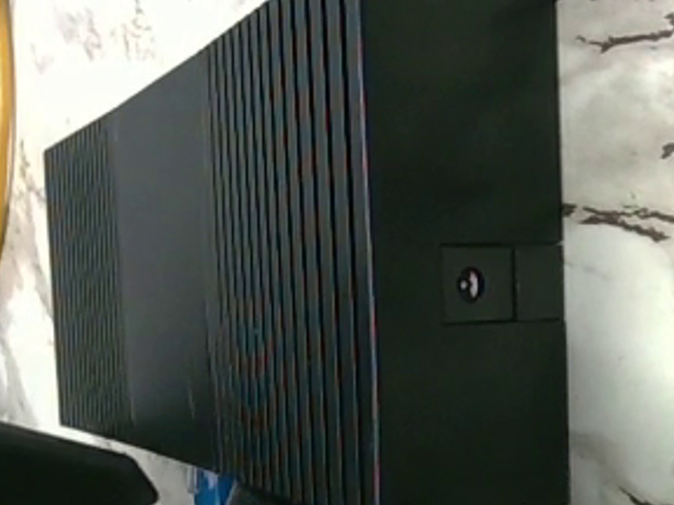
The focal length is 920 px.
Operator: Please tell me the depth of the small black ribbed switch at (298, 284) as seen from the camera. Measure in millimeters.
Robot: ~114 millimeters
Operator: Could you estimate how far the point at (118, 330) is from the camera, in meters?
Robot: ~0.181 meters
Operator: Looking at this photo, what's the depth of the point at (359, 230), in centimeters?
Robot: ~10.2 centimeters
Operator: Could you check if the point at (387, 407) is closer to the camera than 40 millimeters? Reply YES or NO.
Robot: NO
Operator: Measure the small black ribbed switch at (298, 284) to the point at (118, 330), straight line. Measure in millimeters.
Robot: ~78 millimeters
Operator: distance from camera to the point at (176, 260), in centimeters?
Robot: ~15.2 centimeters
